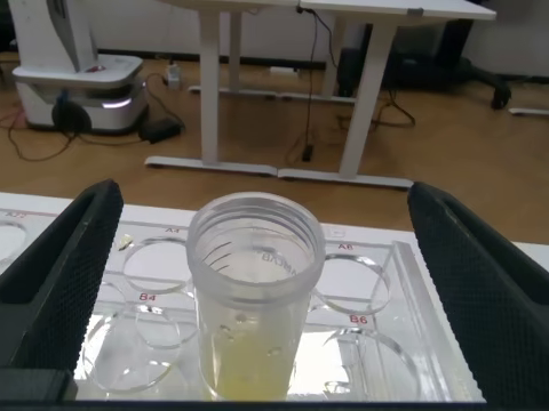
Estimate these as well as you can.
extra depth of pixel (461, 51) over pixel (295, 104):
0.36 m
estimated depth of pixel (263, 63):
3.06 m
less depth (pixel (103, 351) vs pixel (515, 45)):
pixel (103, 351)
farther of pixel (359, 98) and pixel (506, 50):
pixel (506, 50)
